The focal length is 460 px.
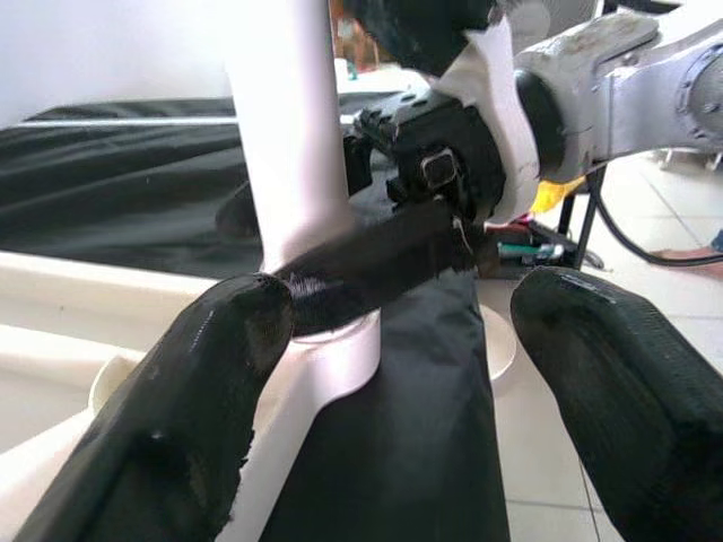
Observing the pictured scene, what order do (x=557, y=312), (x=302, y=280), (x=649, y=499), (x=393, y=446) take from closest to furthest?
1. (x=649, y=499)
2. (x=557, y=312)
3. (x=302, y=280)
4. (x=393, y=446)

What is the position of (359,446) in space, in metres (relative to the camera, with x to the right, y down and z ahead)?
(-0.003, 0.077, 0.201)

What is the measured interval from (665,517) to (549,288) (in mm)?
41

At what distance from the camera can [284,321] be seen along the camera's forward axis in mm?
97

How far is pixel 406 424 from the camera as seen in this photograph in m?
0.209

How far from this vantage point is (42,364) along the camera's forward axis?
0.736 ft

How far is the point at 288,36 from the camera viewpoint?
5.43 inches

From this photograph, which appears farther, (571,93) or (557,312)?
(571,93)

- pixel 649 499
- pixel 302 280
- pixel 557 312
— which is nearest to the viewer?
pixel 649 499

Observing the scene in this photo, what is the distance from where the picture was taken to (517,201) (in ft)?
0.530

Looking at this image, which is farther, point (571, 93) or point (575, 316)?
point (571, 93)

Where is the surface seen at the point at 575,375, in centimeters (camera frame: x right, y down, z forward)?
(3.6, 1.8, 7.8)

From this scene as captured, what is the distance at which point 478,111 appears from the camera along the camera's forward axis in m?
0.149

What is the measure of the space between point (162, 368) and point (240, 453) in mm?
20

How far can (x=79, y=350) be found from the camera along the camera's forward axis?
22.3cm

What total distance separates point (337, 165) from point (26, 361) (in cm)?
18.9

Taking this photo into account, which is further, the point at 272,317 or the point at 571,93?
the point at 571,93

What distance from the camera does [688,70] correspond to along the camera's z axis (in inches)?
6.61

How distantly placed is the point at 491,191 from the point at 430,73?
44 mm

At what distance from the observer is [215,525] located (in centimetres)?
6.7

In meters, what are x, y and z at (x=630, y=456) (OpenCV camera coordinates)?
(0.038, 0.027, 0.065)

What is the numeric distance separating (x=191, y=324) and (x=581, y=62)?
6.64 inches
